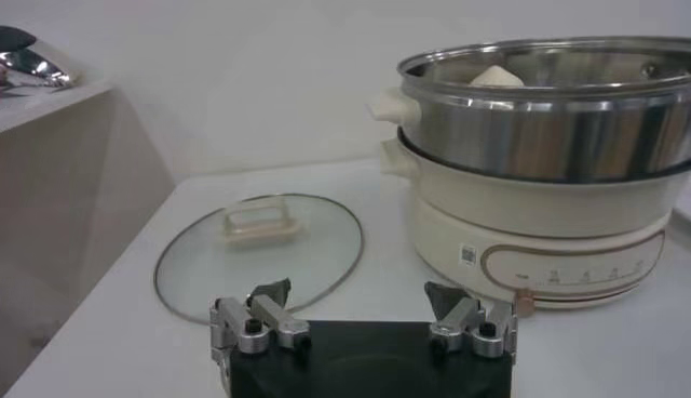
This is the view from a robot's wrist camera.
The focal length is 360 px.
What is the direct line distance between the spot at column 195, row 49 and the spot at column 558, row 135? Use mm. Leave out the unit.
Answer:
592
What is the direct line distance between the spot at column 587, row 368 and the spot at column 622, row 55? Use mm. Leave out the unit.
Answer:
345
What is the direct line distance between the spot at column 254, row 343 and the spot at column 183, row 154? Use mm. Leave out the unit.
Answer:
661
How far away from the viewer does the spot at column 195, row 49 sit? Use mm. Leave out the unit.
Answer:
617
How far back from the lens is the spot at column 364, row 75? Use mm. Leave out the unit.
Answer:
652
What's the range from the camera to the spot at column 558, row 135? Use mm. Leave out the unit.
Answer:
256
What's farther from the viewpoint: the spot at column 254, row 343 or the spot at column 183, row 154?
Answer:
spot at column 183, row 154
